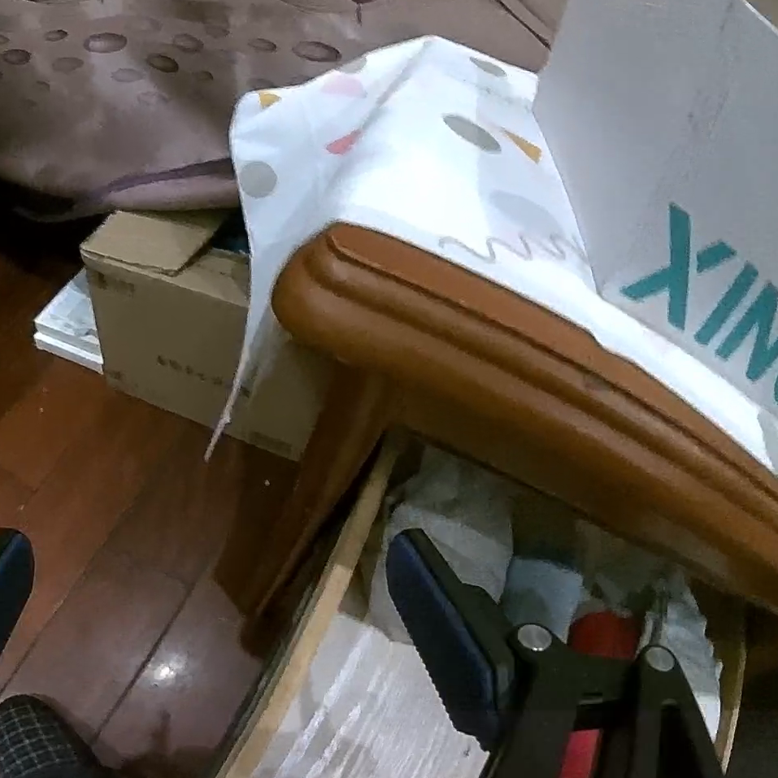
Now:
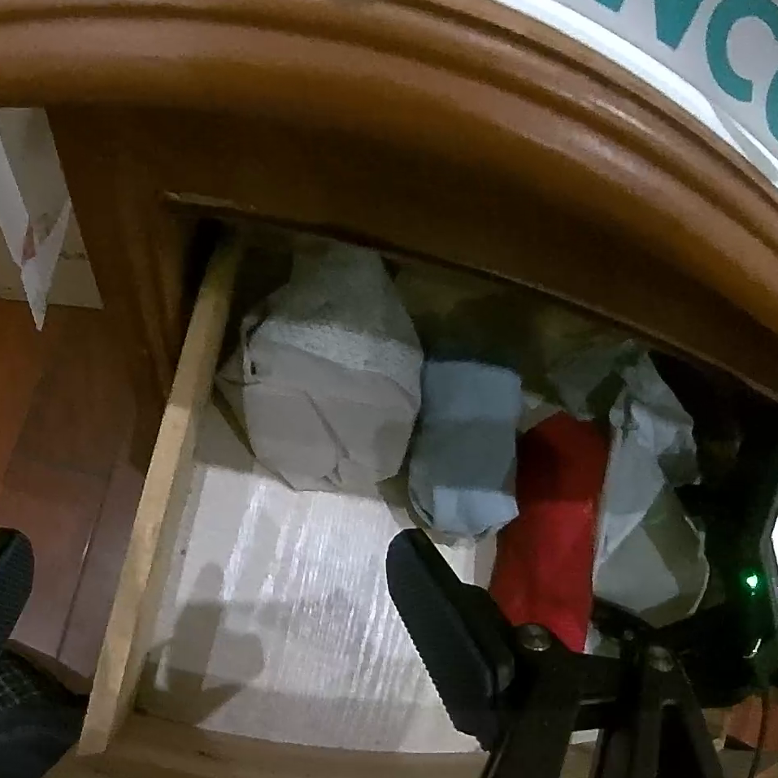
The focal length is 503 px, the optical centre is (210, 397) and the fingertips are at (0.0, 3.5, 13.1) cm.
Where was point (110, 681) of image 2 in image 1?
out of view
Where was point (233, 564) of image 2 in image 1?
[333, 692]
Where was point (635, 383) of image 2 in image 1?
[668, 594]
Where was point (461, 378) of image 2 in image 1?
[537, 573]
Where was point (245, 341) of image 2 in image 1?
[386, 517]
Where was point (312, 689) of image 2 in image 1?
out of view
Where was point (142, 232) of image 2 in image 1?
[364, 440]
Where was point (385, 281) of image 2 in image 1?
[499, 488]
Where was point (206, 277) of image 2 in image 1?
[376, 464]
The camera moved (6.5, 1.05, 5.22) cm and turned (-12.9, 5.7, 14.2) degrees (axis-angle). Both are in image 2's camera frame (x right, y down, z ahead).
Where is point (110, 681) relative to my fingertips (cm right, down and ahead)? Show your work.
Match in image 1: out of view, so can't triangulate
Depth by eye ≈ 15.3 cm
Right of the camera ≈ -3.5 cm
Down from the camera ≈ 9.9 cm
Offset = (right, down, depth) − fingertips = (-3.5, 9.9, 15.3) − (0.0, 3.5, 13.1) = (-3.5, 6.4, 2.2) cm
If I closed now, would that point be between the fingertips? no
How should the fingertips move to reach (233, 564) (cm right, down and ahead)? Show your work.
Match in image 1: (333, 692)
Lens distortion: too large to triangulate
Depth by eye ≈ 23.3 cm
Right of the camera ≈ 1.1 cm
Down from the camera ≈ 8.0 cm
Offset = (right, down, depth) − fingertips = (1.1, 8.0, 23.3) − (0.0, 3.5, 13.1) = (1.1, 4.5, 10.2) cm
If I closed now, would that point be between the fingertips? no
